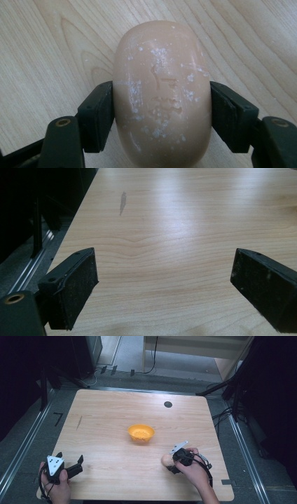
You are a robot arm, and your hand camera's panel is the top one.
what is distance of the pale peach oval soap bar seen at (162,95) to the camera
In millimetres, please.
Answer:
About 69 millimetres.
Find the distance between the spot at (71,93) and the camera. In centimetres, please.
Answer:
Around 10.9 centimetres.
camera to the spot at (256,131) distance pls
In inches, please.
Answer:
The camera is 2.5 inches from the spot at (256,131).
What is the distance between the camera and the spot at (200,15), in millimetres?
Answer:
It's 113 millimetres away.
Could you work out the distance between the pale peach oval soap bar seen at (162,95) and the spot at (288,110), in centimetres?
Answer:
Roughly 9.9 centimetres in a straight line.
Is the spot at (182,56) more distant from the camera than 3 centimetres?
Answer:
yes
